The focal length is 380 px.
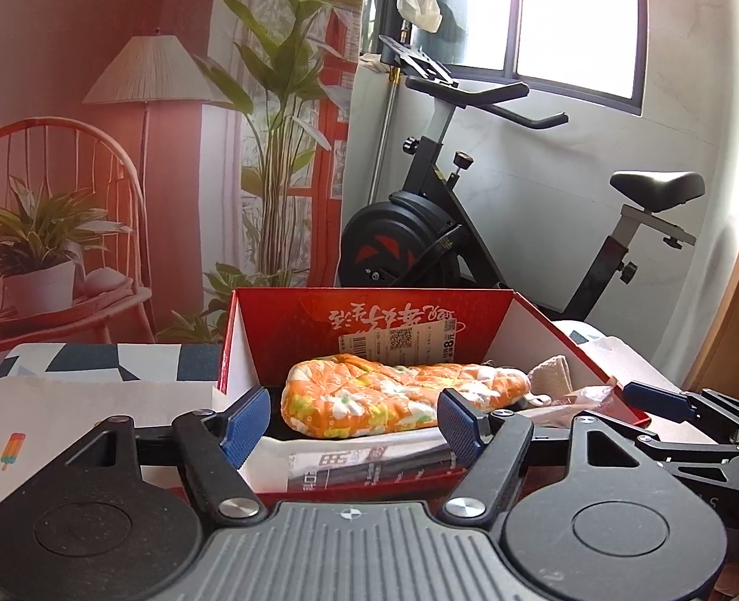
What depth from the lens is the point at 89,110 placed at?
0.392 m

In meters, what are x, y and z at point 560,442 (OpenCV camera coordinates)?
(0.052, 0.038, 0.090)

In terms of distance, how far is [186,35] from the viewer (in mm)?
446

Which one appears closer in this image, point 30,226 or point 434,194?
point 30,226

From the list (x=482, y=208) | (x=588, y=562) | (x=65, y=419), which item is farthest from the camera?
(x=482, y=208)

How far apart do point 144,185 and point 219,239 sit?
0.181 m

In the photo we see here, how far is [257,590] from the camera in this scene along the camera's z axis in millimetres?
40

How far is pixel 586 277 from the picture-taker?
75.1 cm

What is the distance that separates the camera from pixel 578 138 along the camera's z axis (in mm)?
866

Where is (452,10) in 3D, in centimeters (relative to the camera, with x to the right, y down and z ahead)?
(31.7, -105.9, 109.1)

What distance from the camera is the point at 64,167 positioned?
1.313 ft

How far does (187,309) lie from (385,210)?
589 mm

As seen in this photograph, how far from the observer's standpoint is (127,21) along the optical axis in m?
0.364

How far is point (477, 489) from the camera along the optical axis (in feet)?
0.215

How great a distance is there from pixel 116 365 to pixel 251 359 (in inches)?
7.31

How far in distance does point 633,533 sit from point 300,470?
0.127 metres

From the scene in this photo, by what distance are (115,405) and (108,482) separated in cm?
32.5

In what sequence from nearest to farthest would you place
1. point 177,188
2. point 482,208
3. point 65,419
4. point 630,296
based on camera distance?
point 65,419 < point 177,188 < point 630,296 < point 482,208

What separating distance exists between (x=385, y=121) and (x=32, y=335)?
116.9 centimetres

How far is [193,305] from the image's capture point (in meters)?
0.670

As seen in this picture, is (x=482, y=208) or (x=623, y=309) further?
(x=482, y=208)

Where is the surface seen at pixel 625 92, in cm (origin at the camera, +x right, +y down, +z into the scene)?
(73.3, -58.6, 79.3)

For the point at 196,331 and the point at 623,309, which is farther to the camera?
the point at 623,309
